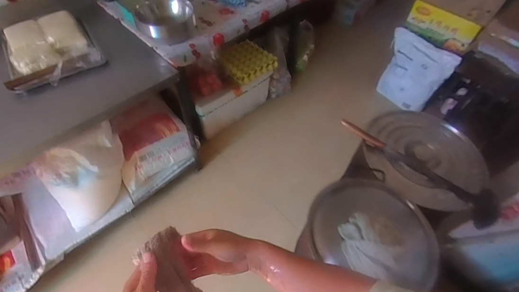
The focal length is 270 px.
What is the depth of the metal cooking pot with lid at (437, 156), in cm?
96.0
